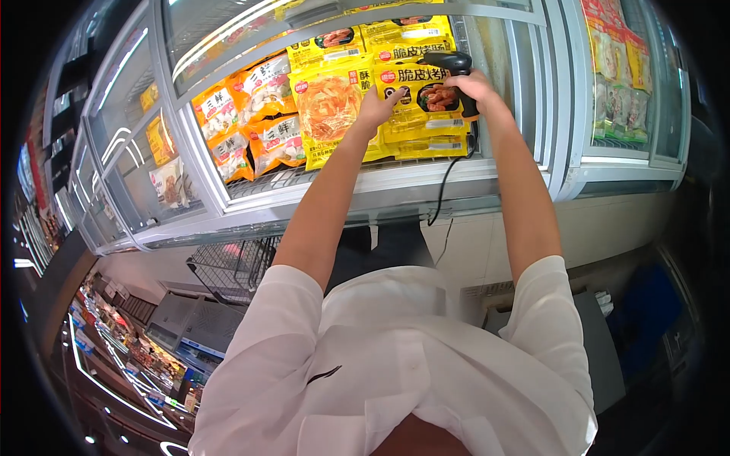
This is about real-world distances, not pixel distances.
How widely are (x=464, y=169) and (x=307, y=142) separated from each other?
0.413 m

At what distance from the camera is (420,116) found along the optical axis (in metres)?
0.451

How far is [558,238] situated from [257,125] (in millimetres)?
889

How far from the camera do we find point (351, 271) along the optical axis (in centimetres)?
58.1

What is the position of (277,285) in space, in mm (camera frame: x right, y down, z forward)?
(-99, 62, 224)

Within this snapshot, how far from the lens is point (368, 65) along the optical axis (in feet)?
1.572

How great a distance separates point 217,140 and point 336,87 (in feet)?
1.988

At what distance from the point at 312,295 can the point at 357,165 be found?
211mm

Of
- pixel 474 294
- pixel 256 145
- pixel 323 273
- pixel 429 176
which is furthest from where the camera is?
pixel 474 294

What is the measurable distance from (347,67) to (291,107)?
0.299 metres

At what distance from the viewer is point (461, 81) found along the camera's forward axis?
0.334m

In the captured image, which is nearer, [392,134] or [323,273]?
[323,273]

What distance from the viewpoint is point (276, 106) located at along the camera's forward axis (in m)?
0.689

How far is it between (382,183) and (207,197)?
0.400 meters

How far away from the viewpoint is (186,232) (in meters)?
0.626

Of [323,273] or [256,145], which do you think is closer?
[323,273]

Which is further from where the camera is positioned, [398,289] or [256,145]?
[256,145]

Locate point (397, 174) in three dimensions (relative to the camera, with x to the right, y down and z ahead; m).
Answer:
(0.044, -0.088, 0.396)

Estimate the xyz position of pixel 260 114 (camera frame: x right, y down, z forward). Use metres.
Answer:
(-0.396, -0.396, 0.689)

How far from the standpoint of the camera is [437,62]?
0.374 metres

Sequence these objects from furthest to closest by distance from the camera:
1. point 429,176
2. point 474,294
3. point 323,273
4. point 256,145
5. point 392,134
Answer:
point 474,294 > point 256,145 > point 392,134 > point 429,176 > point 323,273

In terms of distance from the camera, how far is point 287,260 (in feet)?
0.868

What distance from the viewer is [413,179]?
0.384 m
